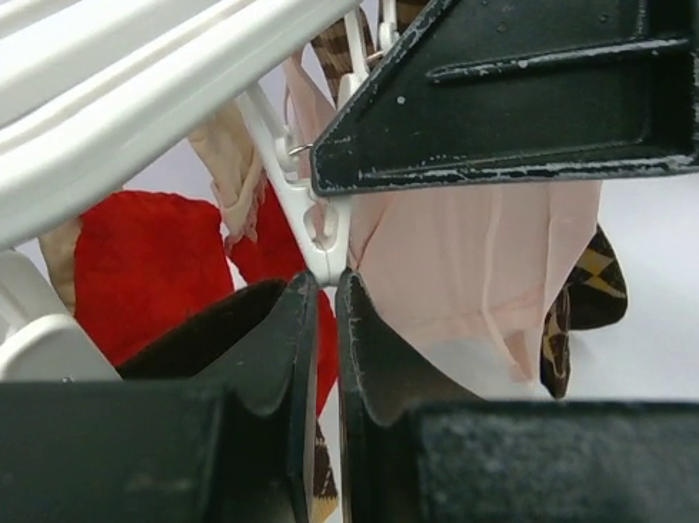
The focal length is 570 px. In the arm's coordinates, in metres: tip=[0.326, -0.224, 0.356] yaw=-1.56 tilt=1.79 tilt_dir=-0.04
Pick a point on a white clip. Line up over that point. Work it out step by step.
White clip: at (323, 243)
Where the gripper would land: (326, 288)
Gap right in the picture ≈ 0.002 m
Gap up in the picture ≈ 0.001 m
Picture right, in the arm's axes = (cos(yaw), sin(yaw)) = (cos(-1.56), sin(-1.56)) = (0.011, -1.000)
Picture up, in the arm's axes = (-sin(yaw), cos(yaw)) = (1.000, 0.011)
Move = gap right × picture right + gap up × picture up = 0.002 × (0.011, -1.000) + 0.001 × (1.000, 0.011) = (0.001, -0.002) m
New position = tip + move = (0.326, -0.224) + (0.001, -0.002) = (0.327, -0.226) m
Length of the move = √(0.001² + (-0.002)²) = 0.002 m
Already lined up (within 0.02 m)? 0.002 < 0.02, so yes
